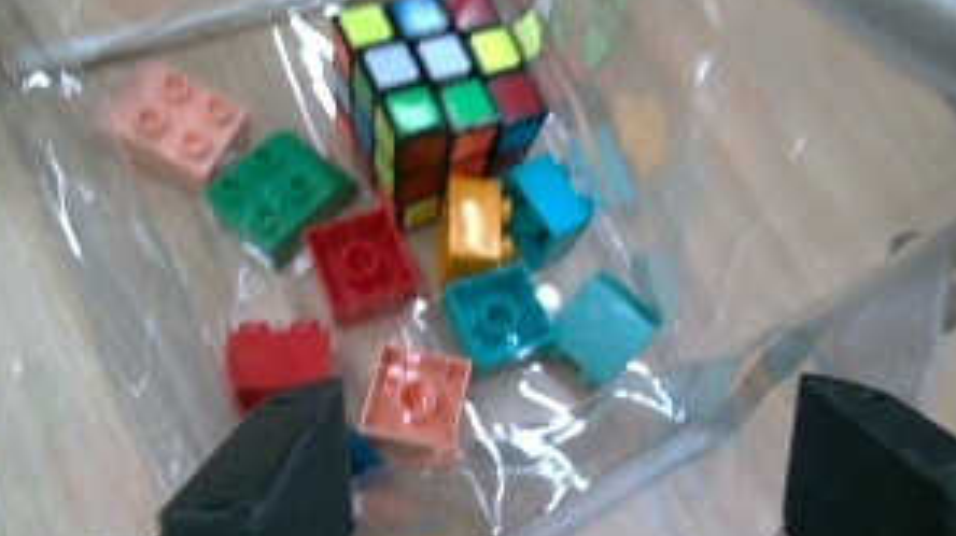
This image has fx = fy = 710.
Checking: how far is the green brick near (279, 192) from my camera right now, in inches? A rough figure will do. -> 10 in
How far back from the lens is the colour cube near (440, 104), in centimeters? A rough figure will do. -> 23 cm
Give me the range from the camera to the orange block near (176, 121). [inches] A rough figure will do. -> 10 in
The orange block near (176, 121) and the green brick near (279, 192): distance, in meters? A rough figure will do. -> 0.04 m
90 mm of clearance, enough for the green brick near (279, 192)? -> Yes
